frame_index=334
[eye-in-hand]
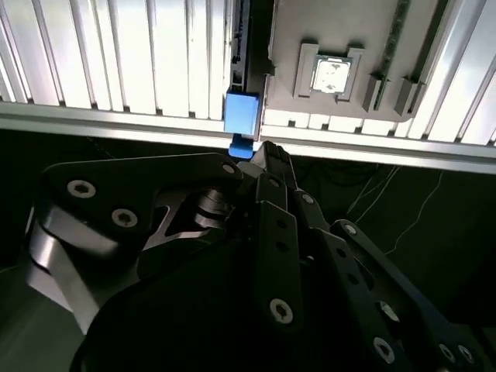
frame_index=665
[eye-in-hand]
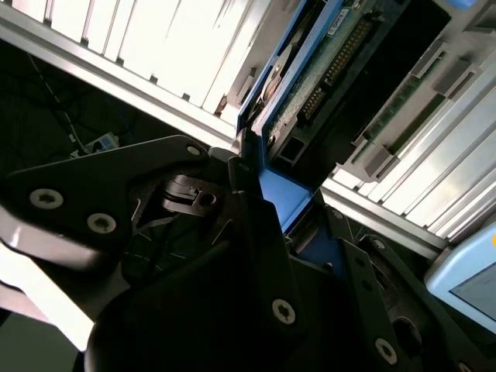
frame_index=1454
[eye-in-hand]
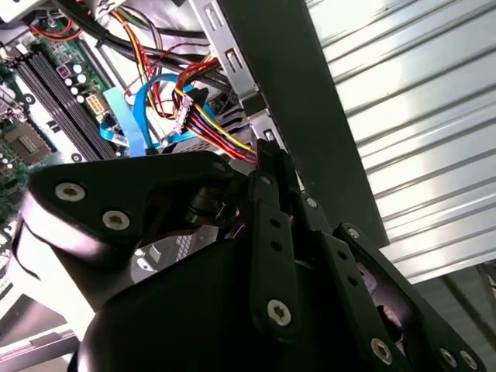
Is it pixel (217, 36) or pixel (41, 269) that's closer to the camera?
Pixel (41, 269)
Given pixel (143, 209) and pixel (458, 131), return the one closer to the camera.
Pixel (143, 209)
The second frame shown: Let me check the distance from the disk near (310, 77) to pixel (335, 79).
1.7 centimetres
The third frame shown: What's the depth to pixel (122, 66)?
31.2 centimetres
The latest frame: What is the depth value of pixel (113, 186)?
8.1 centimetres
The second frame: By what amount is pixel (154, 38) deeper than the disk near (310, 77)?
19.1 centimetres
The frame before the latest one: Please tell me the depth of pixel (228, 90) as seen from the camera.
34.4 centimetres
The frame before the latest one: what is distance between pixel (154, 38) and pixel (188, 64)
4.3 centimetres
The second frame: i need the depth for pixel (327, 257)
10.6 centimetres
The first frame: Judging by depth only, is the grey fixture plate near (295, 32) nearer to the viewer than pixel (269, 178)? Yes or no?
No
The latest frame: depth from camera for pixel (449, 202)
39.4 centimetres
